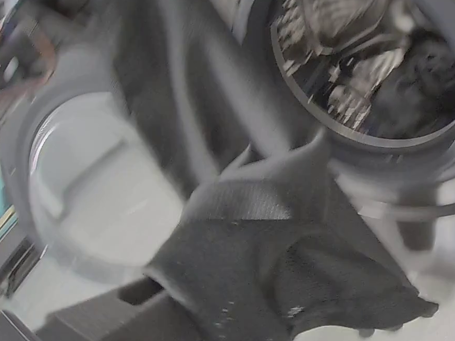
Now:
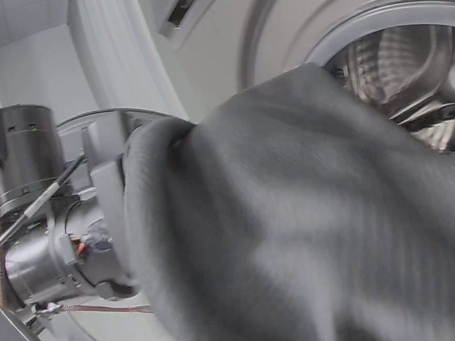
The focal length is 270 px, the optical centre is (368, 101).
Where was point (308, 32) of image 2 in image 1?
out of view
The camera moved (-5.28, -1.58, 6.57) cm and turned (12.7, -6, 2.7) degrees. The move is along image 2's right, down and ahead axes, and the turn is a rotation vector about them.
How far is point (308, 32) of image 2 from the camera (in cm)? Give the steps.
Match in image 1: out of view, so can't triangulate
Estimated depth ≈ 24.1 cm
